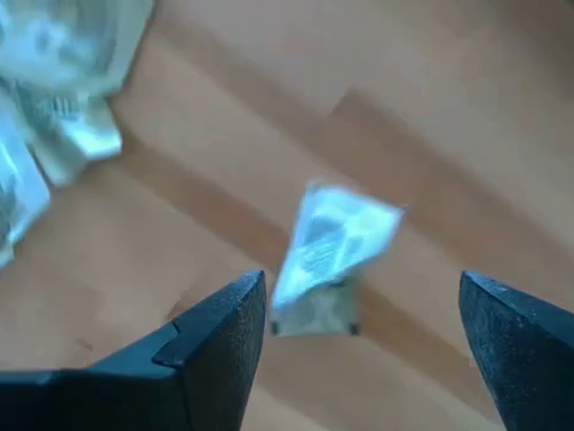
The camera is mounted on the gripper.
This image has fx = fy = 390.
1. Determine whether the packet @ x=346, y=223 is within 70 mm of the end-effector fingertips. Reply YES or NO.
YES
